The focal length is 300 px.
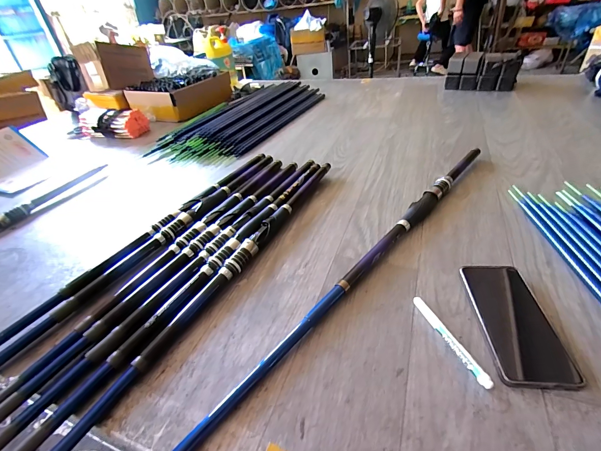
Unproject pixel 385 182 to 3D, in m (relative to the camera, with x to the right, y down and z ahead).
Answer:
(0.184, -0.092, 0.652)

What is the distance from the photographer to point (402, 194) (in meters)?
0.61

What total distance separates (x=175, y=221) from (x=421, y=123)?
2.376 feet

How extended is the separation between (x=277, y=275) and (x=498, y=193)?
447 mm

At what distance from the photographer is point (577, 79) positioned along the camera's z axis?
107.9 centimetres

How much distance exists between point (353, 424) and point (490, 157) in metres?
0.65

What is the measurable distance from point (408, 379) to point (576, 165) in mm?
609

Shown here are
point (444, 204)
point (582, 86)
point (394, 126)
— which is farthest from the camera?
point (582, 86)

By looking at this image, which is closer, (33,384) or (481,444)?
(481,444)

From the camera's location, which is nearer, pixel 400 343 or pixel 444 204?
pixel 400 343

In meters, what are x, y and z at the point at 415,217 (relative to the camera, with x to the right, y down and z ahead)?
(0.195, -0.013, 0.518)

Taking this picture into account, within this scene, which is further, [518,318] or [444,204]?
[444,204]

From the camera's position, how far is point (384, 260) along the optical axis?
18.09 inches

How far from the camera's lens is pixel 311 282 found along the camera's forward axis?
446 mm

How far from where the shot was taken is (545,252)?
17.73 inches

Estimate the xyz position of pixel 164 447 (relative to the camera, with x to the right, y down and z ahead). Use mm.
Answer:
(-133, 216, 296)

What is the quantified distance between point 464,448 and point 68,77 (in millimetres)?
1736

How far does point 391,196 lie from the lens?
605mm

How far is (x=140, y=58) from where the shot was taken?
50.77 inches

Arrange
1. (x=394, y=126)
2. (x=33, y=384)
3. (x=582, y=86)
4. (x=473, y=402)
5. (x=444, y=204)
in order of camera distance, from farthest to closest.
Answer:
(x=582, y=86) → (x=394, y=126) → (x=444, y=204) → (x=33, y=384) → (x=473, y=402)

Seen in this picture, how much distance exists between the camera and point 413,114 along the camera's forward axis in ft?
3.14

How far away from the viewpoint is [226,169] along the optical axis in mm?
799

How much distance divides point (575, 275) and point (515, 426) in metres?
0.24
